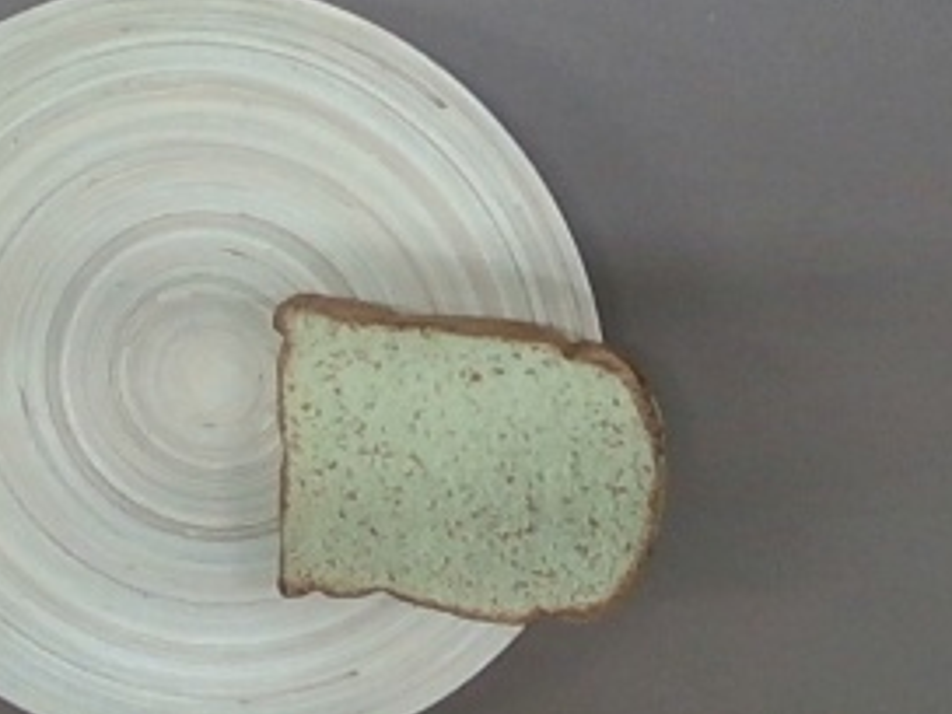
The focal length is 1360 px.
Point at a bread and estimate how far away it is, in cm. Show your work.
Pixel: (477, 460)
Edges: (285, 442), (663, 492)
Size in the image = sqrt((663 - 285)^2 + (492 - 442)^2) = 381 px
Physical size: about 14.0 cm
Distance = focal length * physical size / size in the image = 1360 * 14.0 / 381 = 50.0 cm
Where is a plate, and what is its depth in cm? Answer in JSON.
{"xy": [71, 229], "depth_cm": 50.9}
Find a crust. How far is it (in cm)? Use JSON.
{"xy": [344, 309], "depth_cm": 49.7}
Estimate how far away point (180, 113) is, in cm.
48.8
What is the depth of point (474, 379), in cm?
47.8
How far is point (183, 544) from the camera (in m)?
0.54
